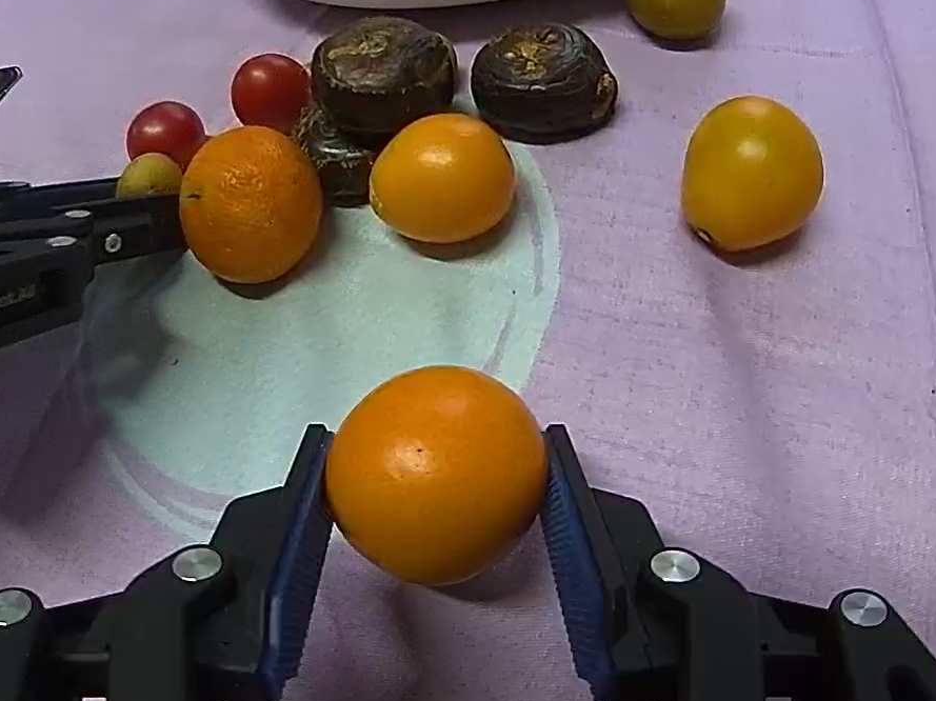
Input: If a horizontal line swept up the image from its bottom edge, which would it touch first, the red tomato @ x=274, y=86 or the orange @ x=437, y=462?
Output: The orange.
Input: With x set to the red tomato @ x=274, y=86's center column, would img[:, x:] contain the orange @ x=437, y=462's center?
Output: Yes.
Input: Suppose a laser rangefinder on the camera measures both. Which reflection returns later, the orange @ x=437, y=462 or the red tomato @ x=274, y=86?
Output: The red tomato.
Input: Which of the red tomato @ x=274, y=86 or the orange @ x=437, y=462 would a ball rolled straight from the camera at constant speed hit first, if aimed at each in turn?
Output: The orange.
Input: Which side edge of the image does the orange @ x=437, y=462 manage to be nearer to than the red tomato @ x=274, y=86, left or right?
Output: Right.
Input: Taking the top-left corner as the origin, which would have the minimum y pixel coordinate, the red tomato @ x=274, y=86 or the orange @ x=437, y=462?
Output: The red tomato.
